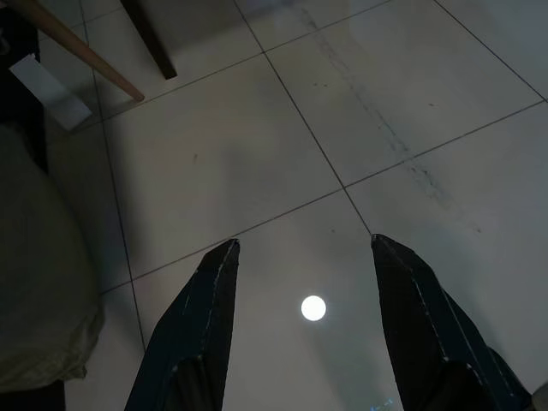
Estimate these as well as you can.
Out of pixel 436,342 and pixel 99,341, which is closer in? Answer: Pixel 436,342.
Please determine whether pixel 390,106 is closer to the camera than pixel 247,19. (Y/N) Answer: Y.
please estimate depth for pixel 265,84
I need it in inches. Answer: 39.1 inches.
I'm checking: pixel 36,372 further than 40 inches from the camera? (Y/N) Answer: N.
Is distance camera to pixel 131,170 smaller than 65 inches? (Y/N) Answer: Y.
